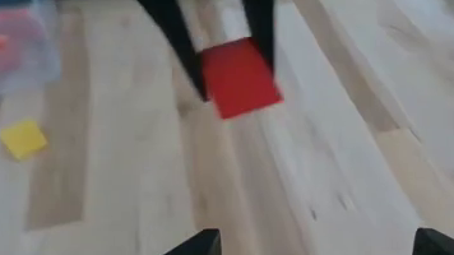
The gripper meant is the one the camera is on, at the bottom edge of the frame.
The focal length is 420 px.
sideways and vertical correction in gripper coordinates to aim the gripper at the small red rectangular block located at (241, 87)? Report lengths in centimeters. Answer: 2.8 centimeters left / 2.7 centimeters up
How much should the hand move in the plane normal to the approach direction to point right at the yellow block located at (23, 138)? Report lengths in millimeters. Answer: 250 millimeters left / 45 millimeters down
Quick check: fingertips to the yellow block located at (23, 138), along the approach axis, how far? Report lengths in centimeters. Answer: 27.6 centimeters
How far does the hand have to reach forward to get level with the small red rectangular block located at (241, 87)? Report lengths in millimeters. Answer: 100 millimeters
